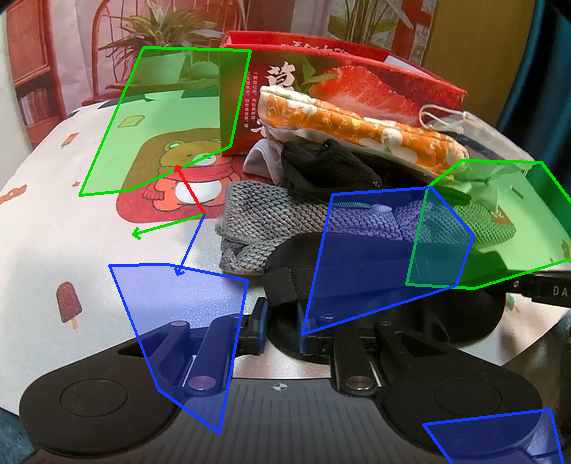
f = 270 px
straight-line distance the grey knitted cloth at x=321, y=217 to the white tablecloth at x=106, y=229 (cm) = 18
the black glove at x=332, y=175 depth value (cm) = 17
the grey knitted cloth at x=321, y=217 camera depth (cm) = 17
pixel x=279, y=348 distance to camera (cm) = 15
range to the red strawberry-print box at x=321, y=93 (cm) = 24
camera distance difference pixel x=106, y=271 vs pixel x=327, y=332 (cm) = 8
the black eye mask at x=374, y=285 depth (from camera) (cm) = 15
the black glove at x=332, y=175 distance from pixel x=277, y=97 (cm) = 7
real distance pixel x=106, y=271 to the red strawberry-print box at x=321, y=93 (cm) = 25
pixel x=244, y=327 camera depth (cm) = 10
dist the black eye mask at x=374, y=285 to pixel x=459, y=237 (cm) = 12
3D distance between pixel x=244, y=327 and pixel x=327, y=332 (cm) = 3
